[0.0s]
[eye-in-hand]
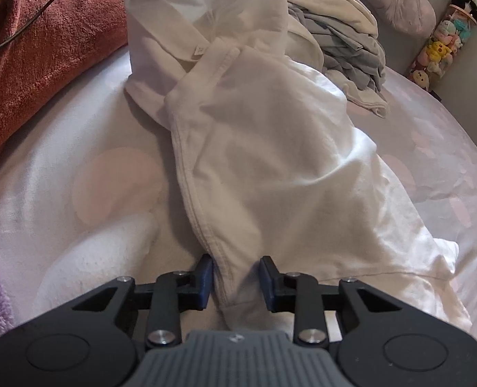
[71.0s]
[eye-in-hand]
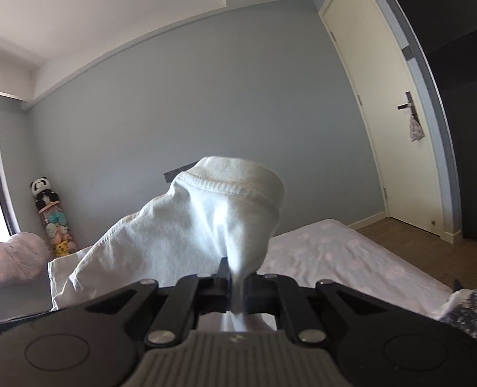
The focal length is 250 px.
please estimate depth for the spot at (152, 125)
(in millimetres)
Around 2163 millimetres.
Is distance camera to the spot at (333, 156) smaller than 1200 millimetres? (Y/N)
N
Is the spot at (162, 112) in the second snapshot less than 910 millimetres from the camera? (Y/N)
N
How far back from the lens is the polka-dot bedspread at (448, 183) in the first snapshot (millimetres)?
Depth: 342 millimetres.
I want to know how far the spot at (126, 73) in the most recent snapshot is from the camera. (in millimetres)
Roughly 2096 millimetres.
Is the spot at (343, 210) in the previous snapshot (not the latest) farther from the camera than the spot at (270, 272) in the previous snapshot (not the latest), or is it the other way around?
The spot at (343, 210) in the previous snapshot (not the latest), I'd say.
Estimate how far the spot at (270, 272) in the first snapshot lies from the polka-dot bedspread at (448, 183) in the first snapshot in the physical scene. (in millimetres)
My estimate is 434 millimetres.
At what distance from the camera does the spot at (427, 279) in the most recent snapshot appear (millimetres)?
The depth is 582 millimetres.
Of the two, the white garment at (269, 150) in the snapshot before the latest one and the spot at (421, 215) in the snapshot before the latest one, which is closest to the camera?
The white garment at (269, 150) in the snapshot before the latest one, I think.
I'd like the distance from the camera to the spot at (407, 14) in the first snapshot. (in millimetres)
Looks like 1094 millimetres.
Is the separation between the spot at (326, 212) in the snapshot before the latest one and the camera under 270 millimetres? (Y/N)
Y
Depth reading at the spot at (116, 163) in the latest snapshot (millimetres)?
The spot at (116, 163) in the latest snapshot sits about 2192 millimetres away.
